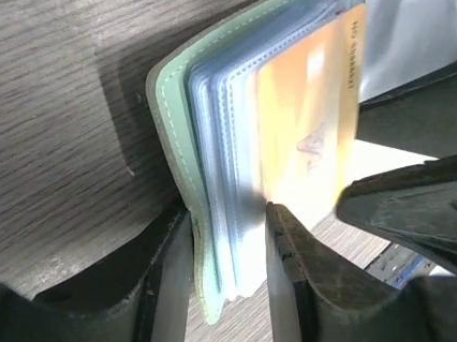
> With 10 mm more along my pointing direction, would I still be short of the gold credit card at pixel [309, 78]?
Yes
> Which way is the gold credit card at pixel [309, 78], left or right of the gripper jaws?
right
